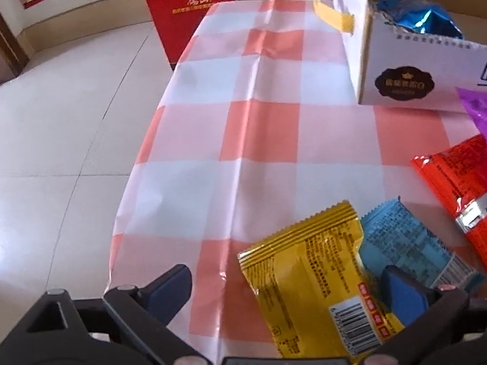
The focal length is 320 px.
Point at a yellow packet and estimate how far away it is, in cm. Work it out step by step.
Position in the image: (305, 274)
Edges: (265, 319), (365, 274)
Size in pixels = √((365 - 265)² + (319 - 274)²) = 110 px
True size ≈ 4.8 cm
Depth = focal length × true size / size in pixels = 320 × 4.8 / 110 = 14.0 cm
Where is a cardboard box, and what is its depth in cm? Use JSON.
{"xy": [397, 67], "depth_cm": 19.2}
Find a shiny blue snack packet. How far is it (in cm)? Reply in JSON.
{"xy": [421, 16], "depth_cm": 18.3}
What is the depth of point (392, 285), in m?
0.12
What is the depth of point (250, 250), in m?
0.14
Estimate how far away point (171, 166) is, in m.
0.21
